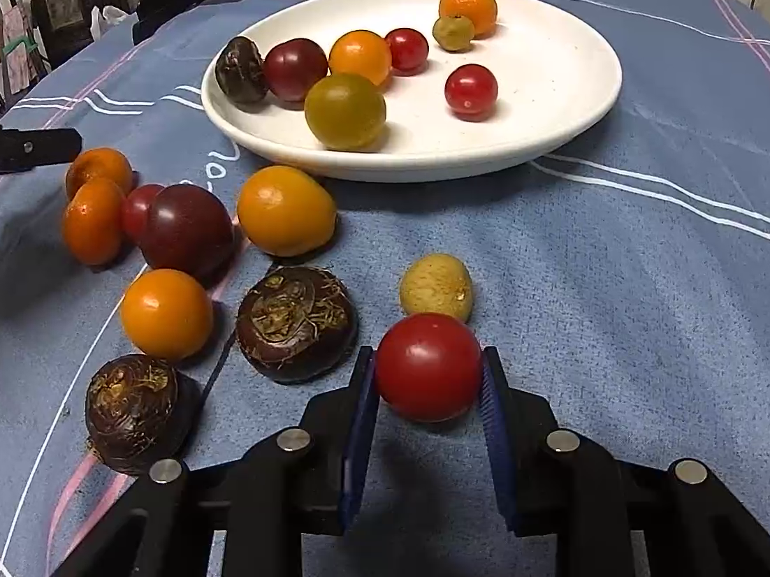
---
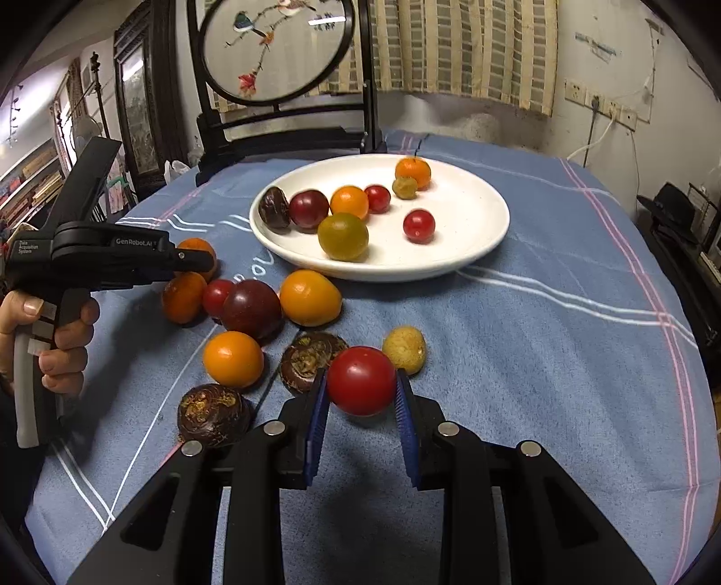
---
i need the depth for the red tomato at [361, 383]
~107 mm
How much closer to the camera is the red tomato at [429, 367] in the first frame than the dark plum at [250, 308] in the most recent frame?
57 mm
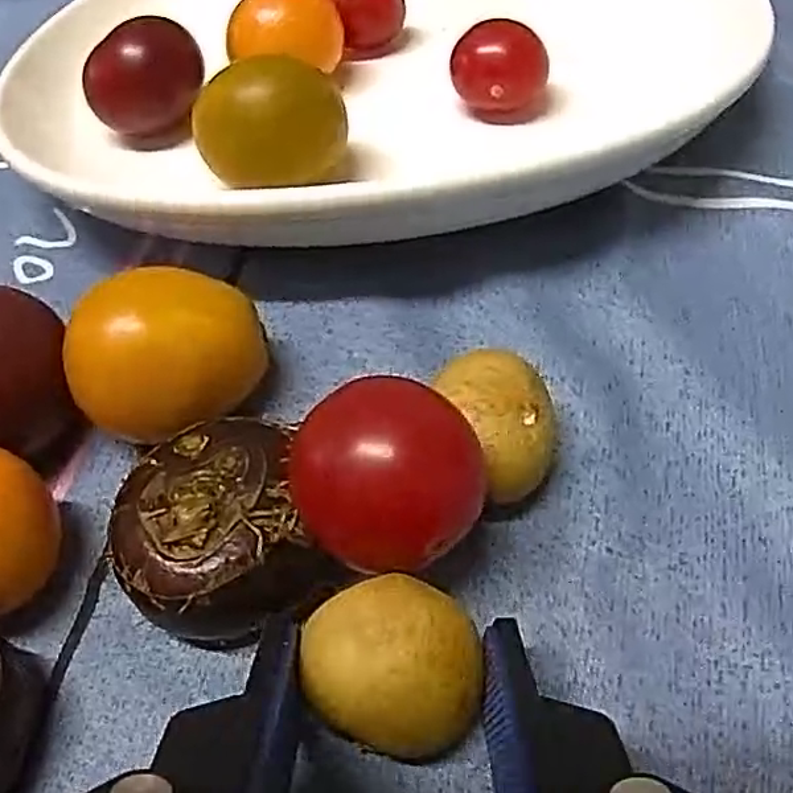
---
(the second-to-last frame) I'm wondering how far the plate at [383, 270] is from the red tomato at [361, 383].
~85 mm
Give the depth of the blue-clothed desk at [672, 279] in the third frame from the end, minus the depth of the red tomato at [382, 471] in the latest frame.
46 mm
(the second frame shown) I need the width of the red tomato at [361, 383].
~29 mm
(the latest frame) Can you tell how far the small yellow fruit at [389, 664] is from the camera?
~110 mm
